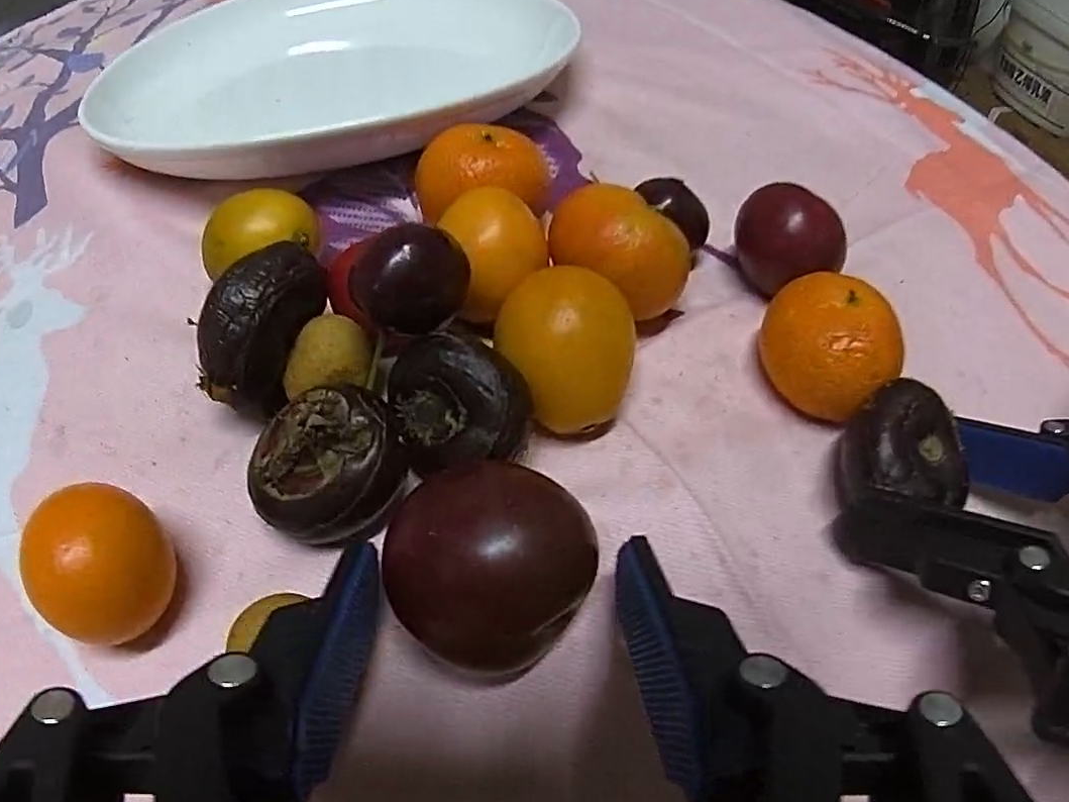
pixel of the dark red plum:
<490, 564>
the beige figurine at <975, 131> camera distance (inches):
Can't see any beige figurine.
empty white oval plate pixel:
<332, 70>
